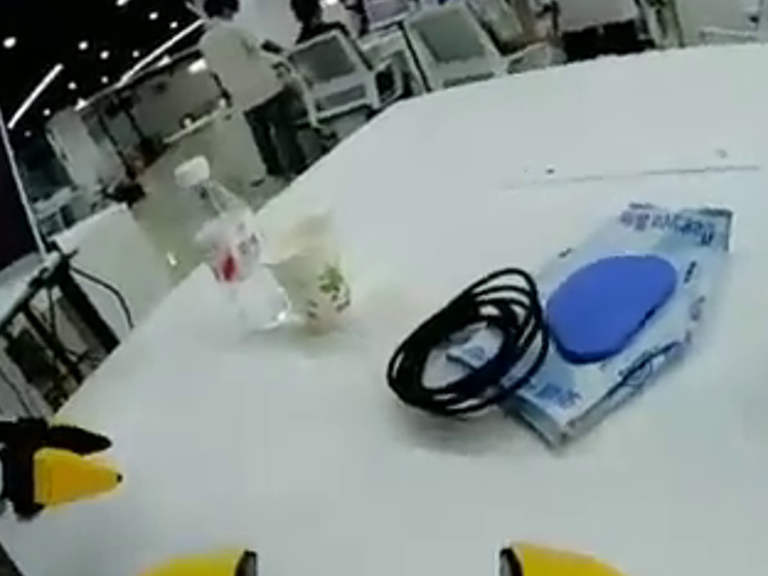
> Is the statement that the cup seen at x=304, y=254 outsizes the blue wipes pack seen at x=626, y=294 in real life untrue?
yes
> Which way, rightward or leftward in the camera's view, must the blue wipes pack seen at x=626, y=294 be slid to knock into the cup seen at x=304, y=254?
leftward
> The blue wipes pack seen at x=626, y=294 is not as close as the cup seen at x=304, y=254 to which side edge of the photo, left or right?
left
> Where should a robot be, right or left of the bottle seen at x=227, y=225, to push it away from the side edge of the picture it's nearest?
left
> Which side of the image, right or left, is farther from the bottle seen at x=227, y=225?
right
